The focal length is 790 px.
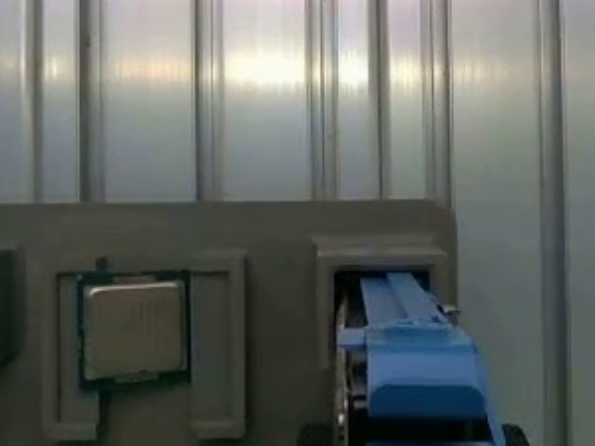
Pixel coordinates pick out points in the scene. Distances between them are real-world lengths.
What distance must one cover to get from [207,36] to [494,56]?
10.1 cm

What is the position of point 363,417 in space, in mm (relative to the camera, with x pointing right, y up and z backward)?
(11, -31, -129)

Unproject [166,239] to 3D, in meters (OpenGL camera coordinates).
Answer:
(-0.043, -0.005, -0.269)

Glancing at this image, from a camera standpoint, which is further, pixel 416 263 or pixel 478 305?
pixel 478 305

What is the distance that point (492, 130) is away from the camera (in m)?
0.27

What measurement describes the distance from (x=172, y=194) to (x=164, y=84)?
0.125 ft

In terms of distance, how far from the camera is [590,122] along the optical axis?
0.27 m

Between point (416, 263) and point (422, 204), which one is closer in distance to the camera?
point (416, 263)

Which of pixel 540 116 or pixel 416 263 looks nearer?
pixel 416 263

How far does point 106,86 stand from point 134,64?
1.2 cm

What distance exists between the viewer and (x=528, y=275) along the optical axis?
0.899 feet

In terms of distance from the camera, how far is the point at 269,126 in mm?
275

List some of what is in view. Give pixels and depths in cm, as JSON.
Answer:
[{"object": "small square silver chip", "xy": [132, 331], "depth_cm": 26.3}]

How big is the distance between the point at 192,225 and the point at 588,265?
0.14 m

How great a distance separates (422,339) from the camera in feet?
0.46

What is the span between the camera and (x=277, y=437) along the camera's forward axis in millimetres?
271

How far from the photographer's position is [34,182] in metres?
0.28

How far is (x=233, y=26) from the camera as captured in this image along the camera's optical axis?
0.898 ft
